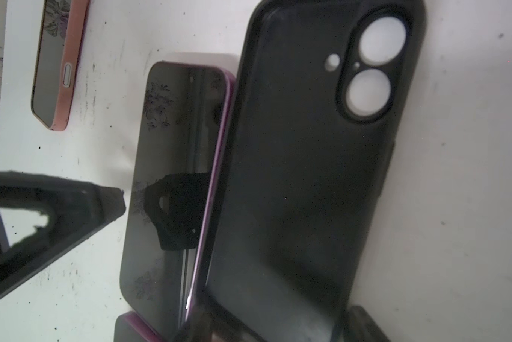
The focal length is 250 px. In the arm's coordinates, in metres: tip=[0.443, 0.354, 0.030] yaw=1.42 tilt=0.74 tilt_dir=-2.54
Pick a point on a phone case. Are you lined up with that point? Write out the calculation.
Phone case: at (300, 184)
Where the gripper would land if lowered vertically: (292, 303)
Error right in the picture ≈ 0.005 m
Error up in the picture ≈ 0.046 m
Picture right, in the arm's axes = (cos(yaw), sin(yaw)) = (cos(1.42), sin(1.42)) = (0.150, 0.989)
Picture up, in the arm's axes = (-sin(yaw), cos(yaw)) = (-0.989, 0.150)
Move = error right * picture right + error up * picture up = 0.005 * (0.150, 0.989) + 0.046 * (-0.989, 0.150) = (-0.045, 0.012) m
Target = tip + move = (0.443, 0.354) + (-0.045, 0.012) = (0.398, 0.366) m
Length of the move = sqrt((-0.045)^2 + 0.012^2) = 0.047 m
Lined up (within 0.02 m)? 0.047 >= 0.02, so no
